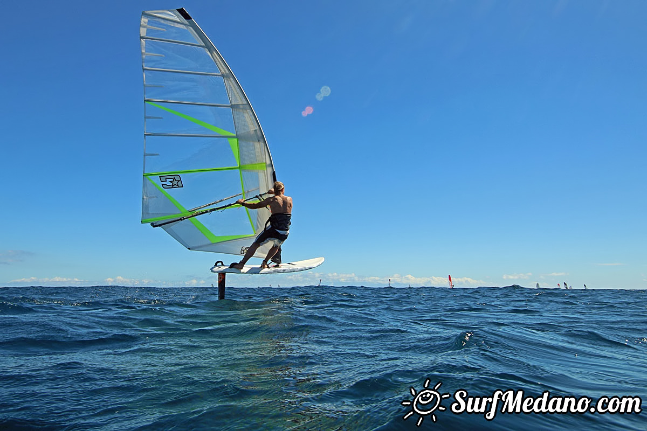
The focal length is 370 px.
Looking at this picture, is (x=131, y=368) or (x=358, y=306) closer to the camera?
(x=131, y=368)

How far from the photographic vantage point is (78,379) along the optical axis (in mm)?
4359

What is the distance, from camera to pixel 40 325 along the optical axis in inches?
307

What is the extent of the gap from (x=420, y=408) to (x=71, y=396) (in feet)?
11.4

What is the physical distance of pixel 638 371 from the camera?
16.6 ft

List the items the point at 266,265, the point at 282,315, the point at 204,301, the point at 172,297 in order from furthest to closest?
1. the point at 172,297
2. the point at 204,301
3. the point at 266,265
4. the point at 282,315

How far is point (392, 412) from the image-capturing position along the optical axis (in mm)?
3242

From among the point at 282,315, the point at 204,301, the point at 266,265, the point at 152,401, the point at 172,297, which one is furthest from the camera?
the point at 172,297

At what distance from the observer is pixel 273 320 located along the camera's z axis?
823cm

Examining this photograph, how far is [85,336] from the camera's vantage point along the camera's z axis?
6801 millimetres

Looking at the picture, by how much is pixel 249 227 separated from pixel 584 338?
924 centimetres

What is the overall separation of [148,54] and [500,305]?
16334 millimetres

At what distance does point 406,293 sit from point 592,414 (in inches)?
1039

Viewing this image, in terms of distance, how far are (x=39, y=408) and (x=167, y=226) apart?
8.41 metres

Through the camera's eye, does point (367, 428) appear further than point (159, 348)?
No

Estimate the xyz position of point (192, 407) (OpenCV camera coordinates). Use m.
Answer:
(-1.21, 1.78, 3.47)

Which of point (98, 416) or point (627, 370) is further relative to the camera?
point (627, 370)

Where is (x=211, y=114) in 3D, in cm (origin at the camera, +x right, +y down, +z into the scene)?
(-338, -306, 1132)

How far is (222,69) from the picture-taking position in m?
11.1

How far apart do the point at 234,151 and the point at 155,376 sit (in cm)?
820

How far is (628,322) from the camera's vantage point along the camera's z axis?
1038 centimetres

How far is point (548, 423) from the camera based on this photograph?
3.18m

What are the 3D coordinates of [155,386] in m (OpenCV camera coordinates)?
(-1.83, 1.85, 4.07)
